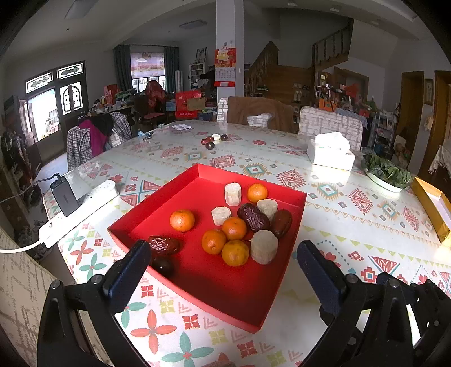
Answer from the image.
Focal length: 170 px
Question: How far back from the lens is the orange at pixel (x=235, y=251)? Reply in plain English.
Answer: Roughly 7.4 in.

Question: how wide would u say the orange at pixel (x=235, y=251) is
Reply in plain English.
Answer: Something like 1.3 in.

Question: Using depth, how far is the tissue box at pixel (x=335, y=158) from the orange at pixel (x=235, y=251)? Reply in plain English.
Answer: 15.9 in or so.

